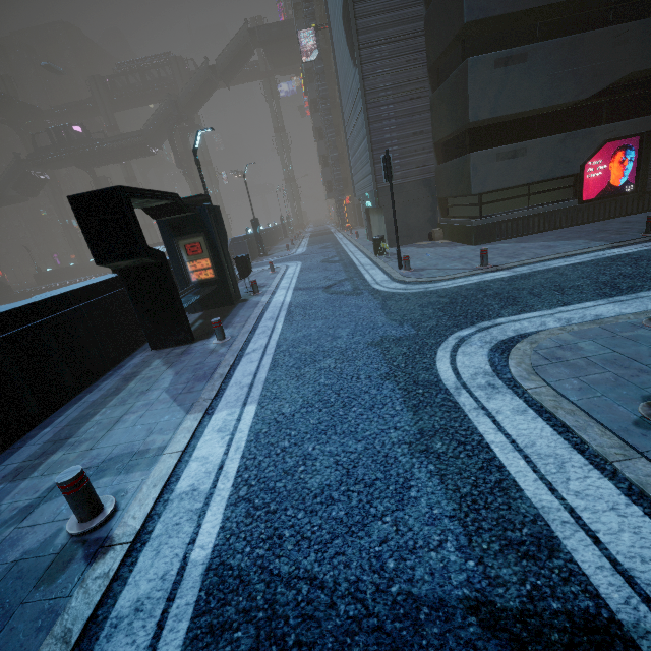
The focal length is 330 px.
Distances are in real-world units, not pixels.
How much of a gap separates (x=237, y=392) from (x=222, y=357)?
1877 millimetres

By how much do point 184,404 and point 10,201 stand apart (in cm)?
7215

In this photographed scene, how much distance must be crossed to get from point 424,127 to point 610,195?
8295 mm

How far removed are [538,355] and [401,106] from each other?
49.3 feet

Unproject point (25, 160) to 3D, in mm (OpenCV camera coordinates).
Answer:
(-44376, -24486, 48219)

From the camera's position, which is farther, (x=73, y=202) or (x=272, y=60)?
(x=272, y=60)

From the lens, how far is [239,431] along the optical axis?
4438 millimetres

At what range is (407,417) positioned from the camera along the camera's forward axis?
13.3 ft

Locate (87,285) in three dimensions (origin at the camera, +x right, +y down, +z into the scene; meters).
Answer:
(-5.71, -0.97, 7.82)

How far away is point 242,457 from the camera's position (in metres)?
3.93

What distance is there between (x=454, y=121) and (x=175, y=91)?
69.8 meters

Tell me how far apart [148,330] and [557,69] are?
1606cm

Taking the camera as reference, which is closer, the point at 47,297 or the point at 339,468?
the point at 339,468

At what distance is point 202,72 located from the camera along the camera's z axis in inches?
1806

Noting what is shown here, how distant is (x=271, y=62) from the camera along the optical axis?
53.1m

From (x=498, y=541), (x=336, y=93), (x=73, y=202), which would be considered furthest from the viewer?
(x=336, y=93)

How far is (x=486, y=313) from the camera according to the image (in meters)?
6.63

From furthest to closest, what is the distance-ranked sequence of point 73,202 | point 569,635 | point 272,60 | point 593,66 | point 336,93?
1. point 272,60
2. point 336,93
3. point 593,66
4. point 73,202
5. point 569,635

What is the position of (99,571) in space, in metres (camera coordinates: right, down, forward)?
(-1.98, 2.15, 2.85)

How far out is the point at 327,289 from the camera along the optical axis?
11.4 m

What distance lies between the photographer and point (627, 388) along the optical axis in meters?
3.71

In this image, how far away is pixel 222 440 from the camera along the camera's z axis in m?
4.32

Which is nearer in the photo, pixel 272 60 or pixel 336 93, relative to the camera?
pixel 336 93
